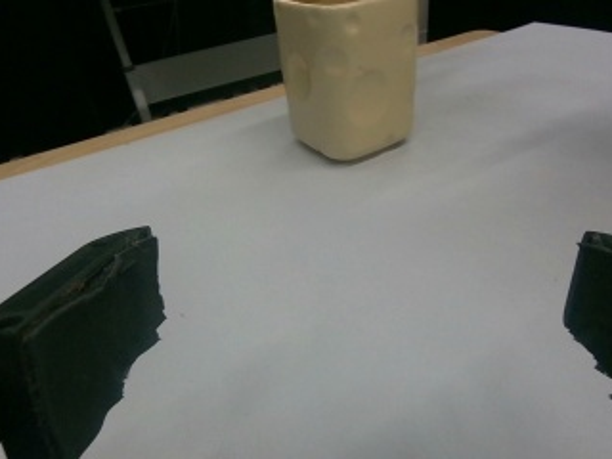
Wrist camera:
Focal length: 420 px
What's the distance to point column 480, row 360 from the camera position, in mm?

173

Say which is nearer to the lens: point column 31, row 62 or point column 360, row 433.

point column 360, row 433

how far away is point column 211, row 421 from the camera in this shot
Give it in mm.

166

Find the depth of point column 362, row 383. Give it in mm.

172

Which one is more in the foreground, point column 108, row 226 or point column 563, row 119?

point column 108, row 226

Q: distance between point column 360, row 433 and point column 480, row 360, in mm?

61

